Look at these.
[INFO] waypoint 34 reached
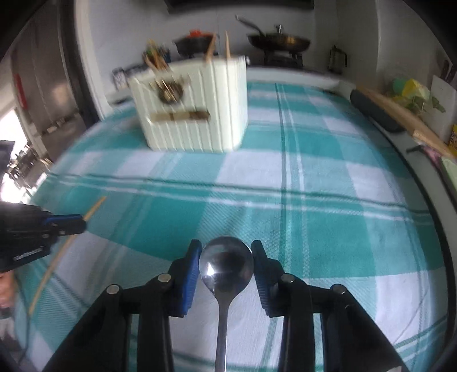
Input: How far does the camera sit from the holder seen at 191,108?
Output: Around 200 mm.
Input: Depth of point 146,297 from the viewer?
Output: Close to 62 mm.
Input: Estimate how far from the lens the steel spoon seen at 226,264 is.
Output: The steel spoon seen at 226,264 sits about 102 mm away.
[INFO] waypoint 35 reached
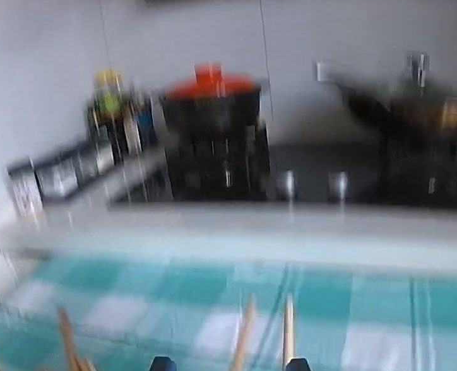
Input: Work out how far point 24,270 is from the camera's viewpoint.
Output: Its depth is about 736 mm.
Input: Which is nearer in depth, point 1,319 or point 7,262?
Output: Pretty sure it's point 1,319.
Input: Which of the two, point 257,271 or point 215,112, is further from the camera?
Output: That would be point 215,112.
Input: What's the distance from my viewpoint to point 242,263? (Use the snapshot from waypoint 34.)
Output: Looks like 101 mm.
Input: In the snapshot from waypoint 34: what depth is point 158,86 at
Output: I'd estimate 179 mm.
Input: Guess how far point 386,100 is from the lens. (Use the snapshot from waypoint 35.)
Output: 587 mm from the camera.
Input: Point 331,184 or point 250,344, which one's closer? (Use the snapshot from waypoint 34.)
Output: Point 250,344 sits closer.
